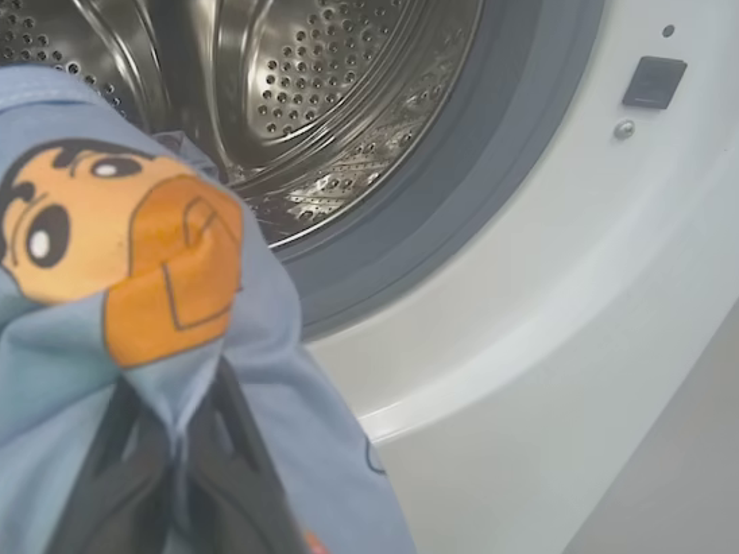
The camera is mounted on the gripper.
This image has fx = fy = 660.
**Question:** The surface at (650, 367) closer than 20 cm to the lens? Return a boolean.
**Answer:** False

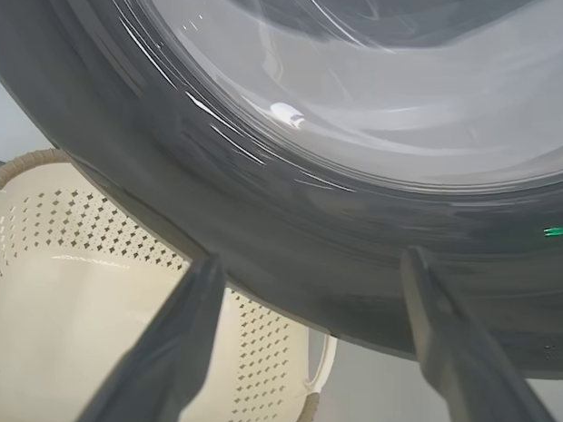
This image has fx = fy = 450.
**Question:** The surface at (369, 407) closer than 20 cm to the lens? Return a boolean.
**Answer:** False

